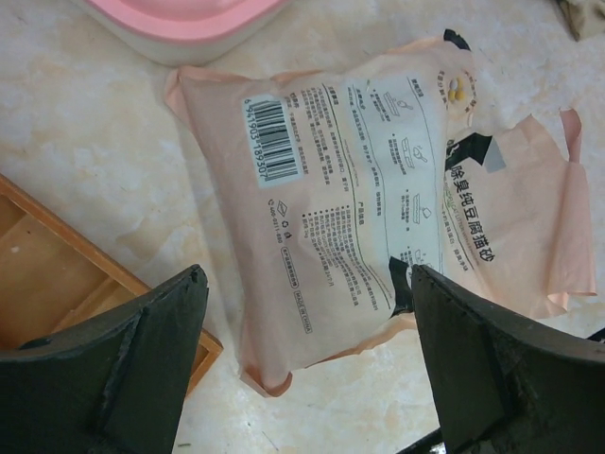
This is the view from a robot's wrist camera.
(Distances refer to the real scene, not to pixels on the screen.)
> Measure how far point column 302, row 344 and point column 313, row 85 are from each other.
Around 19.1 centimeters, point to point.
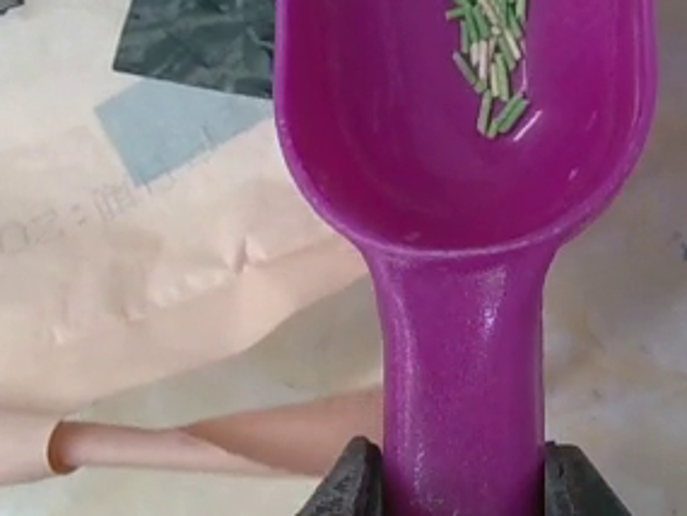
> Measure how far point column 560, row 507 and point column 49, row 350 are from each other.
Around 8.9 centimeters, point to point.
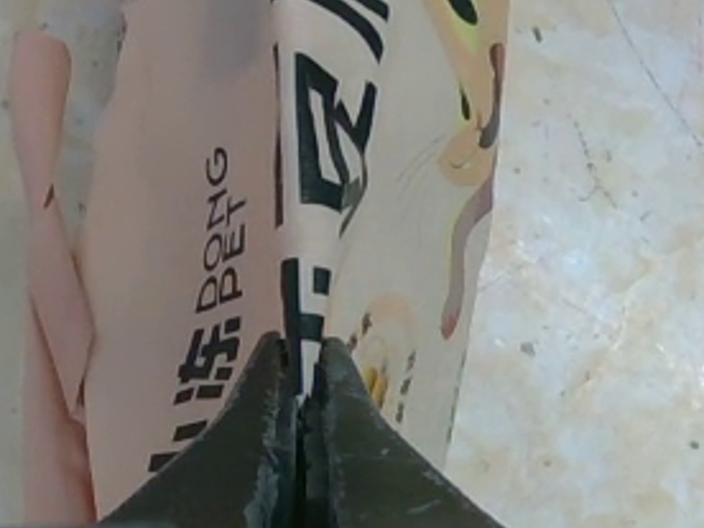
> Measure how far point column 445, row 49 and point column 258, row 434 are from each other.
Around 9.8 centimeters, point to point.
